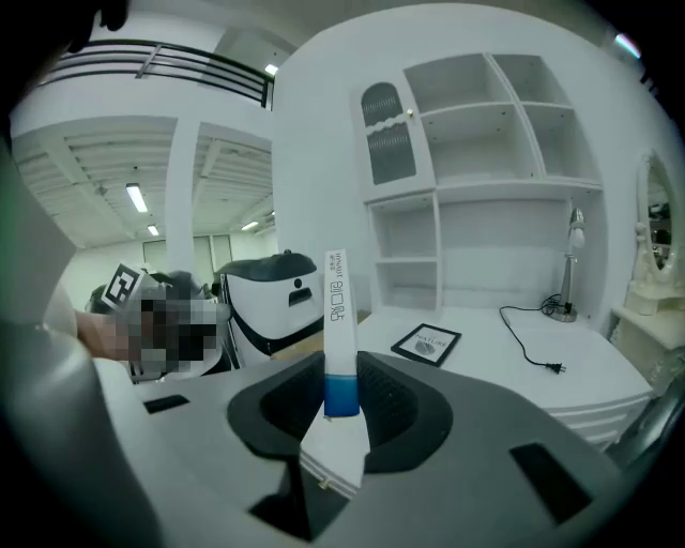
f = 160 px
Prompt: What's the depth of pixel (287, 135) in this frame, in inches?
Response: Depth: 49.2in.

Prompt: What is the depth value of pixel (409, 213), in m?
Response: Approximately 0.771m.

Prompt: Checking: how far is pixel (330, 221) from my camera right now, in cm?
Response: Depth: 111.6cm.

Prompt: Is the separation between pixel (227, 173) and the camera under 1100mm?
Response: No.

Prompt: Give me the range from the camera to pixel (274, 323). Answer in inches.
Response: Pixel (274, 323) sits about 29.0in away.

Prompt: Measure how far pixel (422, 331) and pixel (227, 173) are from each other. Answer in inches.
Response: Roughly 131.5in in a straight line.

